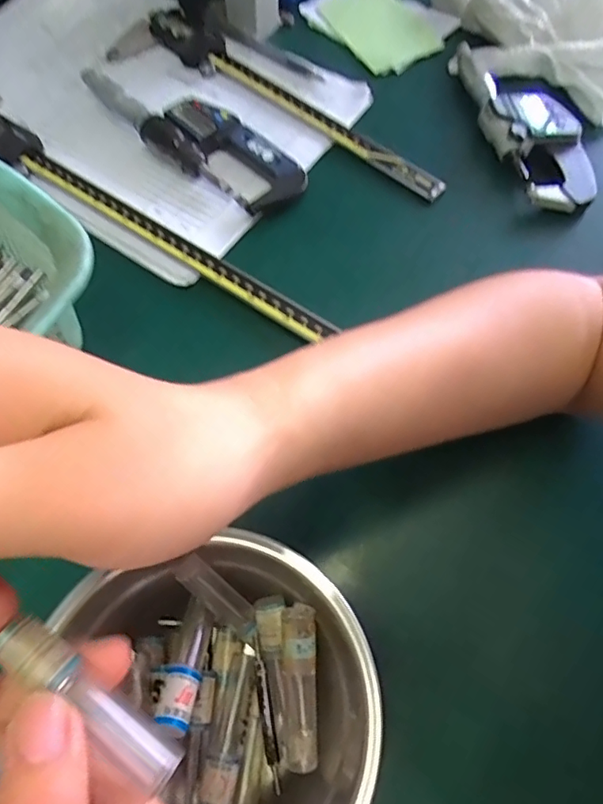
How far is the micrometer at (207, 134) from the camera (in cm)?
37.6
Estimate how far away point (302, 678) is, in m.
0.214
